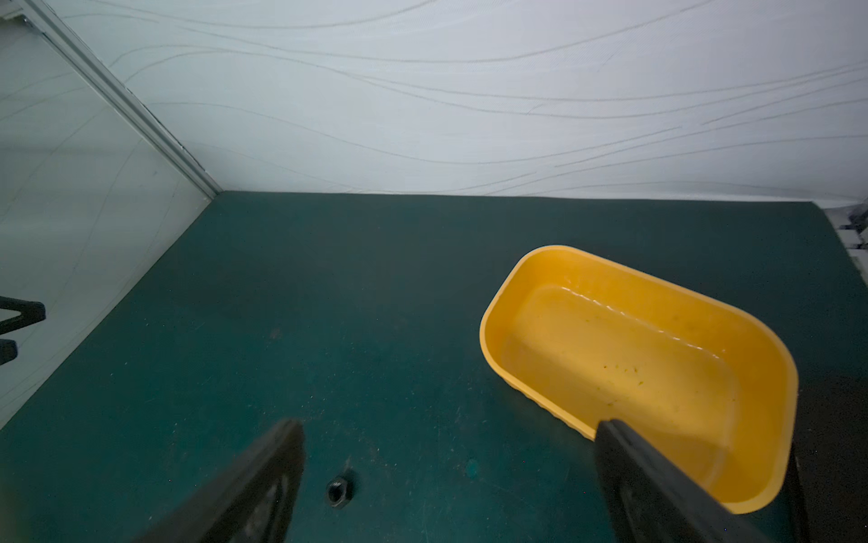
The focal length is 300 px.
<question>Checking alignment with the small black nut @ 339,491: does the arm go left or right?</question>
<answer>left</answer>
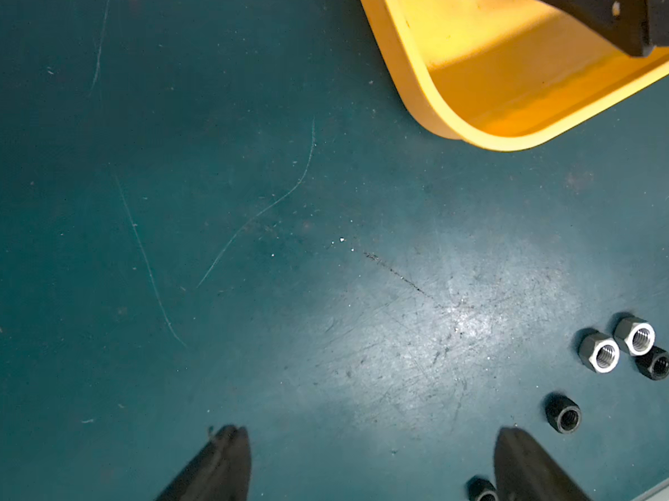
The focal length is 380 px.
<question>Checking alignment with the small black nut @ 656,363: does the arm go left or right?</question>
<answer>right</answer>
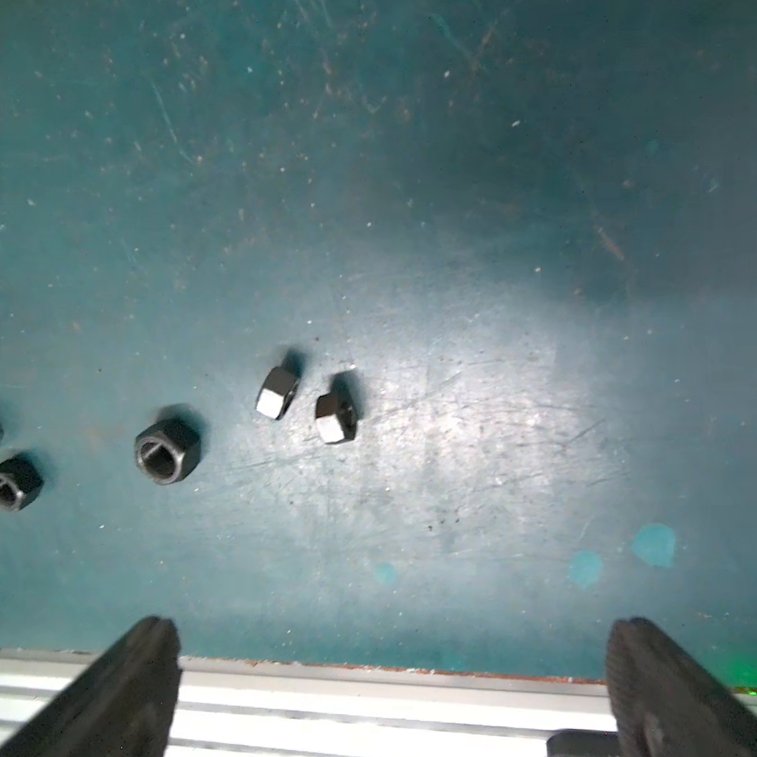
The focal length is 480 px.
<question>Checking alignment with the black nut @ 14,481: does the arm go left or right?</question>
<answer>left</answer>
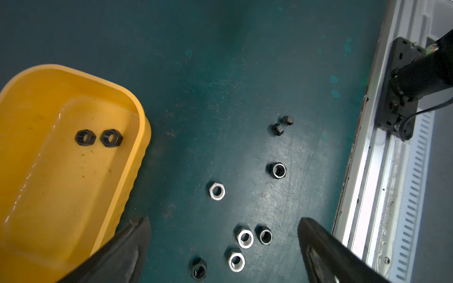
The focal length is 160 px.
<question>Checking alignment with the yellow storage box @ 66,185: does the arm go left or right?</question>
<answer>left</answer>
